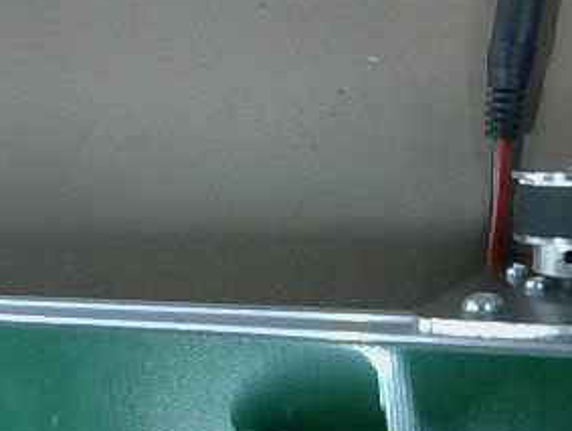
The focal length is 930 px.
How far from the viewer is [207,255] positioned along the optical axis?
0.267 meters

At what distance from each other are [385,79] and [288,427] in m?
0.095

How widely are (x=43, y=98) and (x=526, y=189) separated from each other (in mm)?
161

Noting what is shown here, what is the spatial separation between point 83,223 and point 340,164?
8.5 cm

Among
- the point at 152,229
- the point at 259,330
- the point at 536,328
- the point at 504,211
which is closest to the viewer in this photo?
the point at 536,328

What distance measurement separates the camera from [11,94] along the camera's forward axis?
11.51 inches

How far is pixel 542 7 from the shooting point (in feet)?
0.696

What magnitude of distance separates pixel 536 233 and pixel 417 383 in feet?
0.126

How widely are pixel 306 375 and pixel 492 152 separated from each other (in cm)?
7.9

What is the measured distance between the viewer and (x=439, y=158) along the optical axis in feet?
0.763

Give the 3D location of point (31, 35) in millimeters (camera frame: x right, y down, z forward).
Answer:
(-73, -52, 286)

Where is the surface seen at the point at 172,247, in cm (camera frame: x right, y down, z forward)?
(-3.2, 0.9, 27.2)

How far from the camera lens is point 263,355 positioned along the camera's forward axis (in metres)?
0.187

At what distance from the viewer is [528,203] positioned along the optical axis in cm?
18.2

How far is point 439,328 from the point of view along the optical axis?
0.170 m

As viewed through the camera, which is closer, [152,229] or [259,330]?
[259,330]

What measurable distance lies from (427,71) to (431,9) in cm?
1.5

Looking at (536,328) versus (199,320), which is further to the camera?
(199,320)

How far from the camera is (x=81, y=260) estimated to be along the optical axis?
0.287m

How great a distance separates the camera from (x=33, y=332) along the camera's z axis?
0.216 metres

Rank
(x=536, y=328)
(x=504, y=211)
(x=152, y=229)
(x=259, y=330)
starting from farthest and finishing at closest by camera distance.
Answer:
1. (x=152, y=229)
2. (x=504, y=211)
3. (x=259, y=330)
4. (x=536, y=328)

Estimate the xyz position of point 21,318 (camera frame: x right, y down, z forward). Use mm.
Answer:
(-58, 23, 215)

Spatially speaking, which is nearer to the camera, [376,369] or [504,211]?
[376,369]
